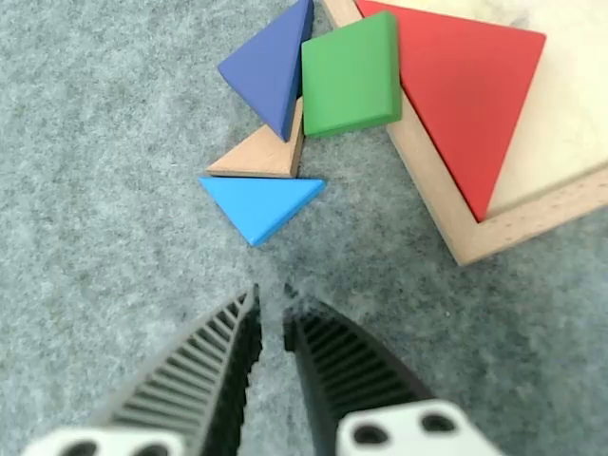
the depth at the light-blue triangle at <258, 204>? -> 15.7 centimeters.
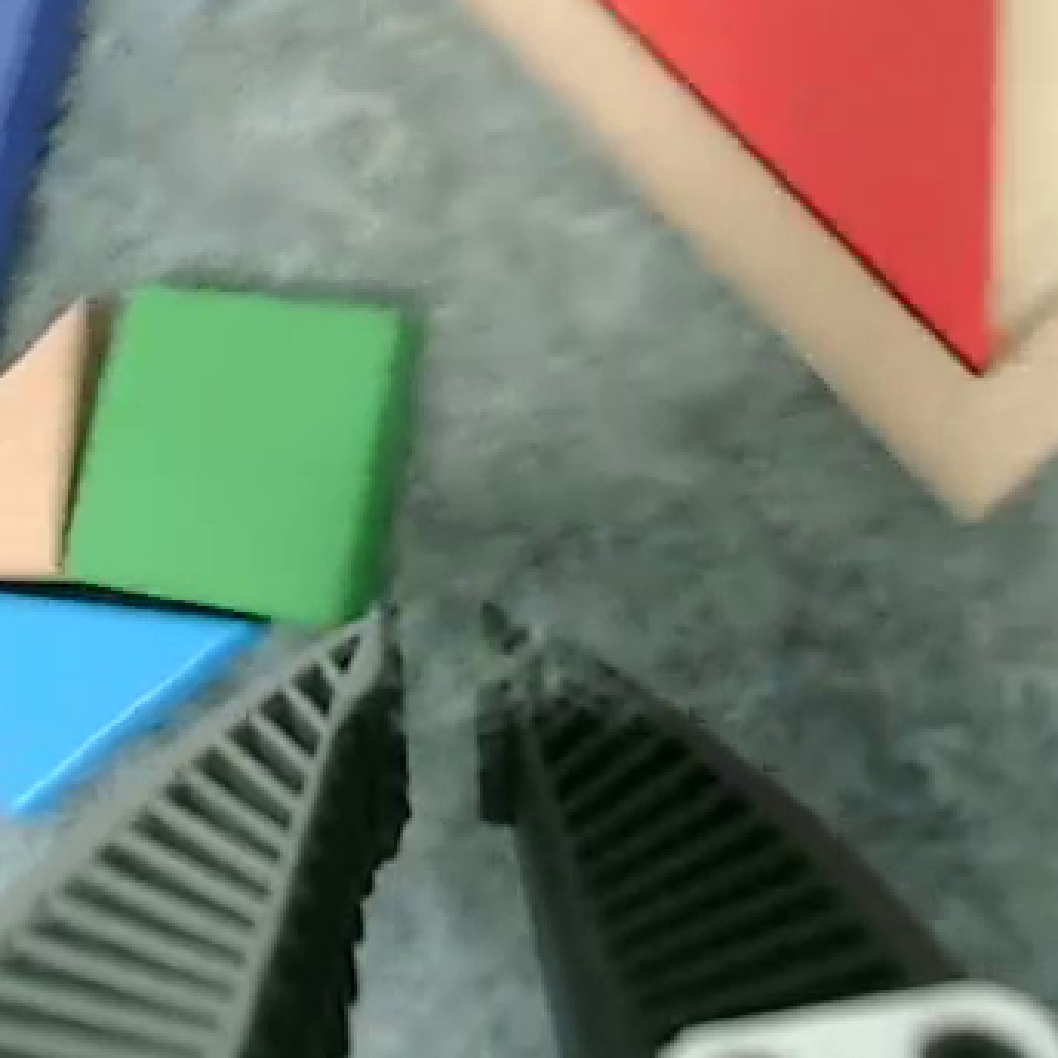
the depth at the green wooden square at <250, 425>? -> 15.3 centimeters.
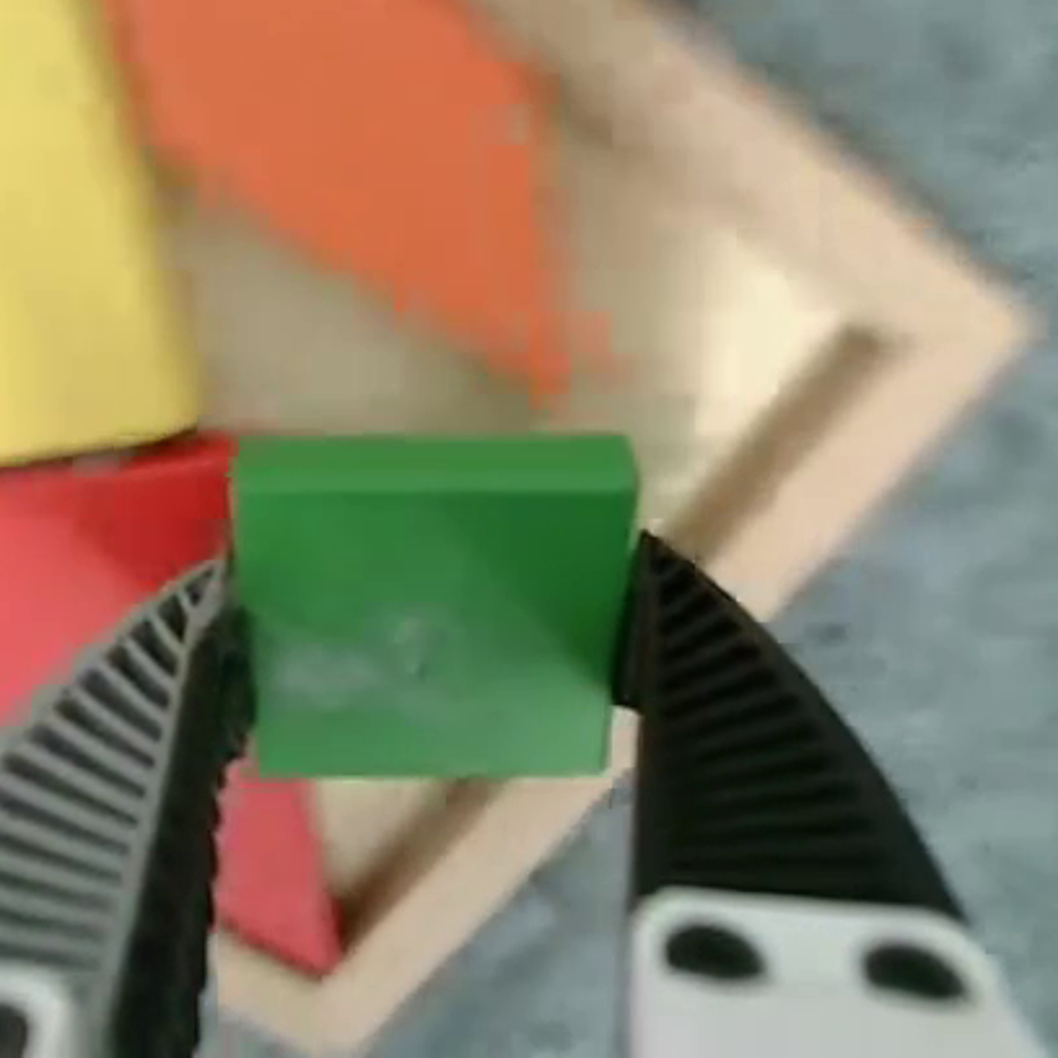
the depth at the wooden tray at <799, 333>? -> 13.0 centimeters.
